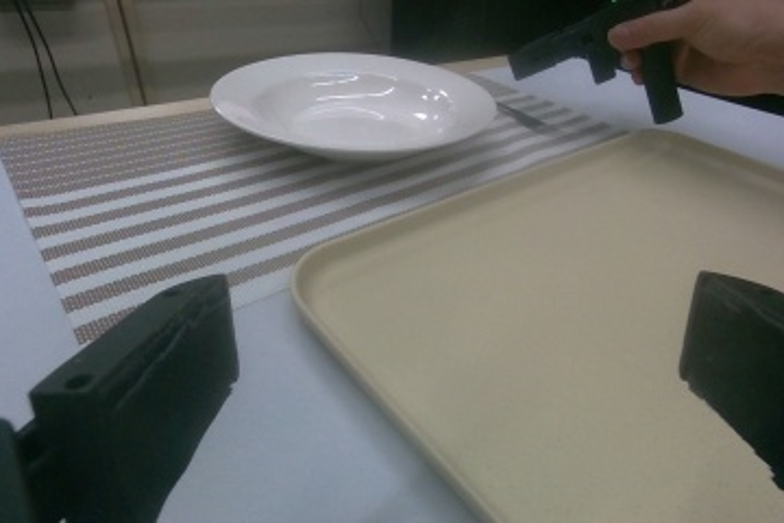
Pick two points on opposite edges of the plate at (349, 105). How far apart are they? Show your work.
Real size ≈ 20.4 cm
Edge pixels: (214, 106), (495, 106)
Apparent size = 495 - 214 = 281 px
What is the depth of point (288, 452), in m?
0.163
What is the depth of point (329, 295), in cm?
22.4
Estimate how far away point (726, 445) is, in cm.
17.7
